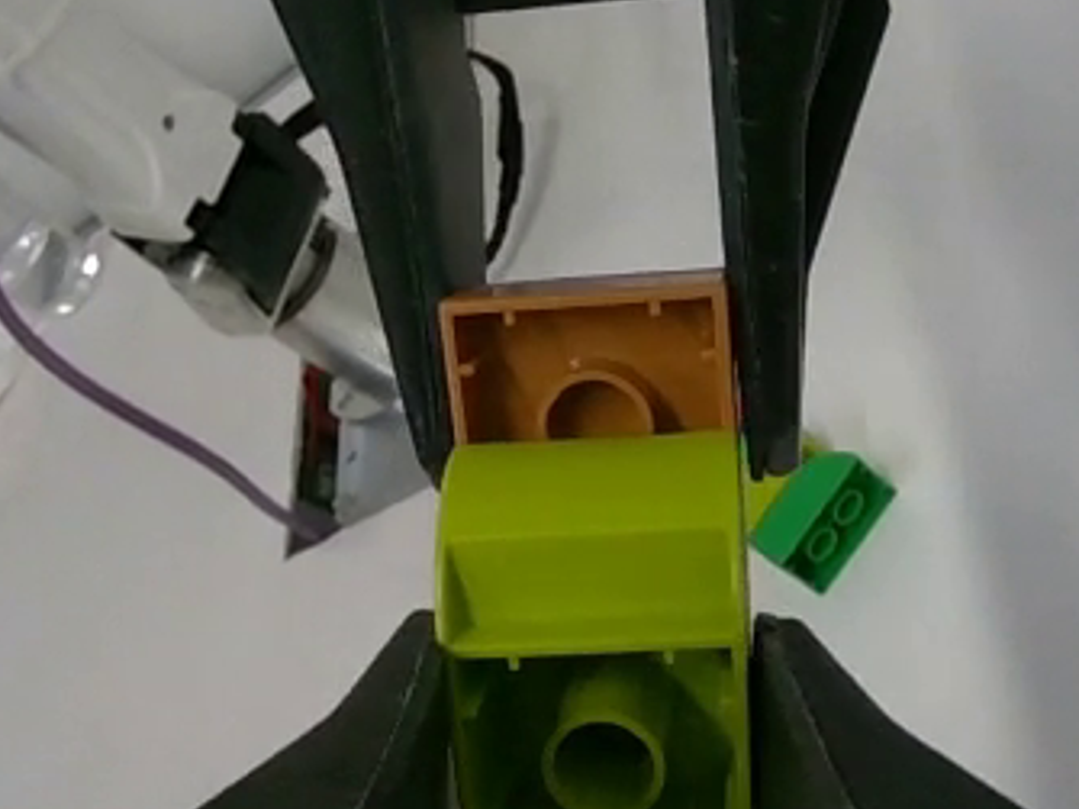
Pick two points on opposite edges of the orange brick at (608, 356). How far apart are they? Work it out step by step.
True span ≈ 3.2 cm
Edge pixels: (444, 366), (730, 349)
Span in the image = √((730 − 444)² + (366 − 349)²) = 287 px
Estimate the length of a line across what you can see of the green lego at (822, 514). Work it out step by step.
True span ≈ 4.7 cm
Edge pixels: (783, 569), (860, 462)
Span in the image = √((860 − 783)² + (569 − 462)²) = 132 px
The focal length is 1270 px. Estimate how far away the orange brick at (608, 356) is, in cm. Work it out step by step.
Distance from the camera = focal length × true span ÷ span in the image = 1270 × 3.2 ÷ 287 = 14.2 cm
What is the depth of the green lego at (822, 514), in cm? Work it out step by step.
Distance from the camera = focal length × true span ÷ span in the image = 1270 × 4.7 ÷ 132 = 45.2 cm
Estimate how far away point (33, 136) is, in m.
0.496
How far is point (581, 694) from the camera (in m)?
0.134
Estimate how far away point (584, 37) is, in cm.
71.1
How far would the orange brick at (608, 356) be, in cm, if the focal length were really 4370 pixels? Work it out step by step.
Distance from the camera = focal length × true span ÷ span in the image = 4370 × 3.2 ÷ 287 = 48.7 cm
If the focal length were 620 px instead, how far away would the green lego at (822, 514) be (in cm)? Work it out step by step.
Distance from the camera = focal length × true span ÷ span in the image = 620 × 4.7 ÷ 132 = 22.1 cm
